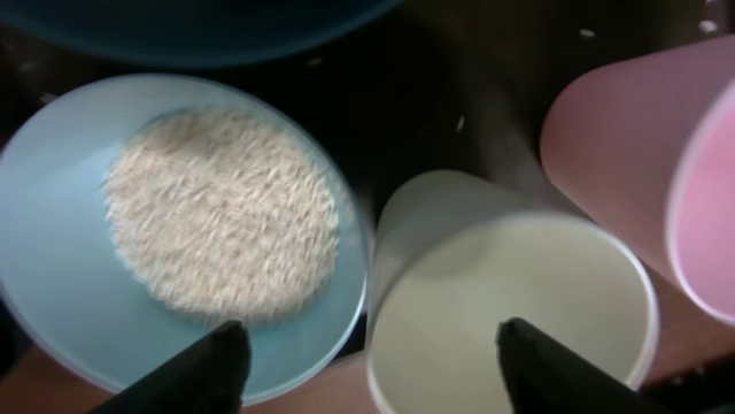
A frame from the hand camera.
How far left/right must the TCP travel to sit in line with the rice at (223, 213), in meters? Left by 0.06 meters.
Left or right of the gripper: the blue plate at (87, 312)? Left.
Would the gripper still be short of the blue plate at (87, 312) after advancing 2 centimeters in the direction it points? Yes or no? Yes.
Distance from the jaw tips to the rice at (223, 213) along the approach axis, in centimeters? 7 centimeters.
